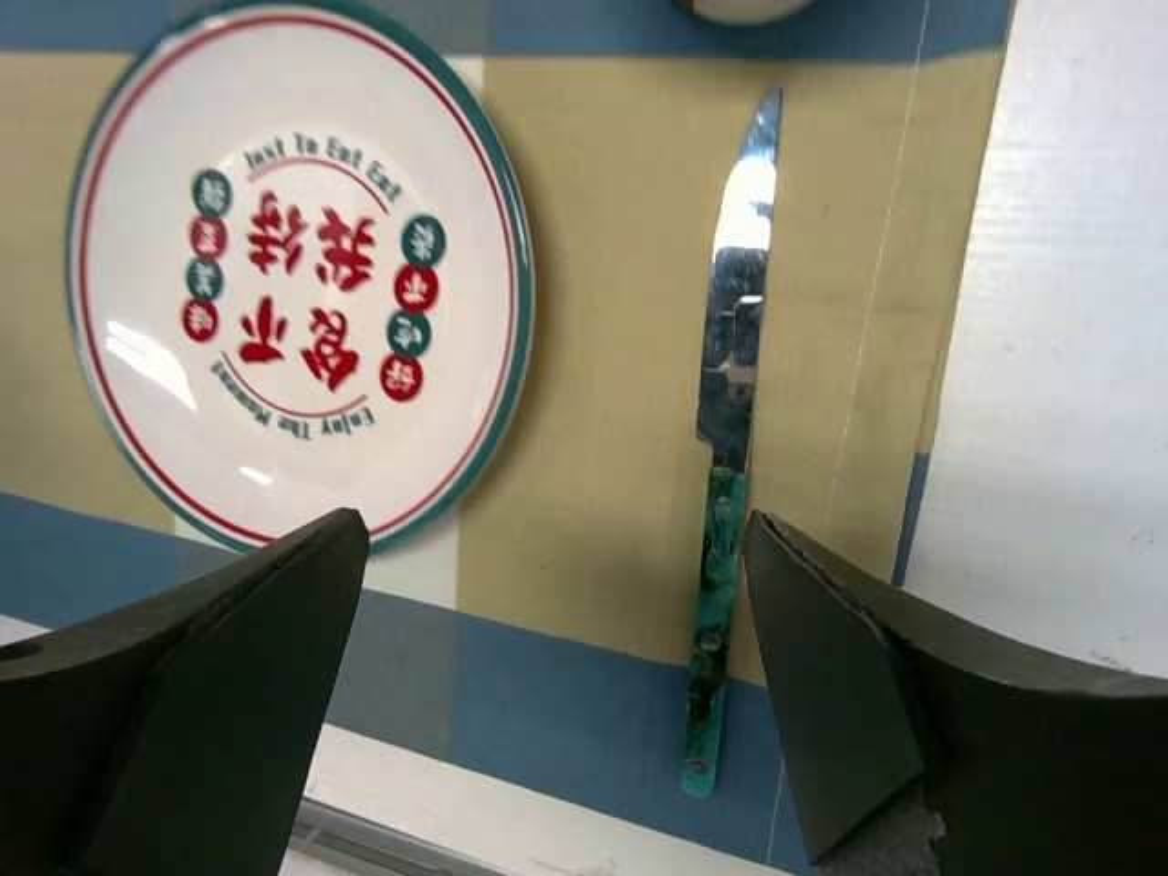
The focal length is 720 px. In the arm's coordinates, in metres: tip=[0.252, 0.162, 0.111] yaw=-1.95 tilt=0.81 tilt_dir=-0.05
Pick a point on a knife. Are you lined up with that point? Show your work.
Knife: pixel (736, 292)
Spot straight below the gripper: (658, 463)
Error right in the picture ~ 0.024 m
Error up in the picture ~ 0.055 m
Picture right, in the arm's axes = (cos(yaw), sin(yaw)) = (cos(-1.95), sin(-1.95)) = (-0.370, -0.929)
Picture up, in the arm's axes = (-sin(yaw), cos(yaw)) = (0.929, -0.370)
Move = error right * picture right + error up * picture up = 0.024 * (-0.370, -0.929) + 0.055 * (0.929, -0.370) = (0.042, -0.043) m
New position = tip + move = (0.252, 0.162) + (0.042, -0.043) = (0.294, 0.119) m
Length of the move = sqrt(0.042**2 + (-0.043)**2) = 0.060 m
Lined up (within 0.02 m)? 0.060 >= 0.02, so no
